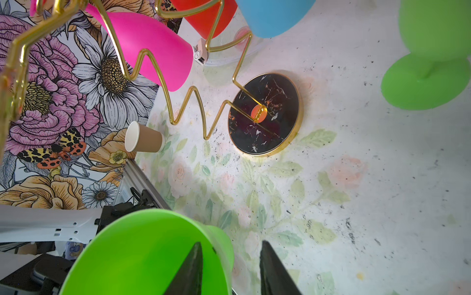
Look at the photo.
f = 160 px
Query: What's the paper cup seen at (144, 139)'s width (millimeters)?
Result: ~73 millimeters
